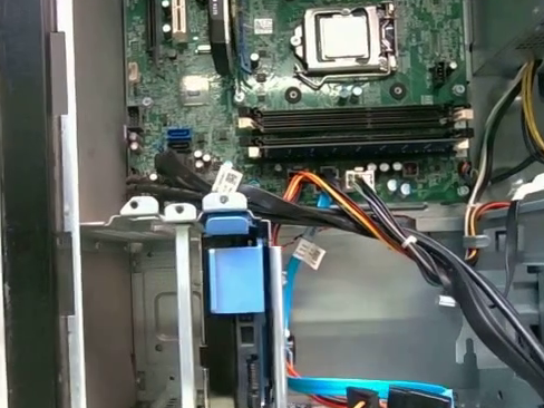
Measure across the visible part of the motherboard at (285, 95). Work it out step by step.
Actual span ~ 24.5 cm
Endpoints: (126, 95), (467, 95)
Span in pixels = 467 - 126 = 341 px
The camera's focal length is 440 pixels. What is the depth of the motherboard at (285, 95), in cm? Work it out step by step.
Depth = focal length * actual span / span in pixels = 440 * 24.5 / 341 = 31.6 cm
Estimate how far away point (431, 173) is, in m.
0.315
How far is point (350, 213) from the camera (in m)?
0.265
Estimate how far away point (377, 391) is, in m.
0.185
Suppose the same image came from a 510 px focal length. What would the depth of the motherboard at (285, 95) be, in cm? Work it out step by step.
Depth = focal length * actual span / span in pixels = 510 * 24.5 / 341 = 36.6 cm
